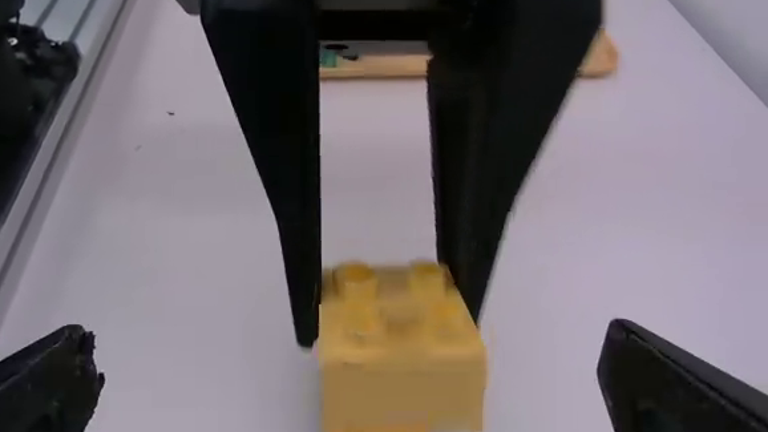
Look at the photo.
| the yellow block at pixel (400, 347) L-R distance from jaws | 1.0 cm to the right. |
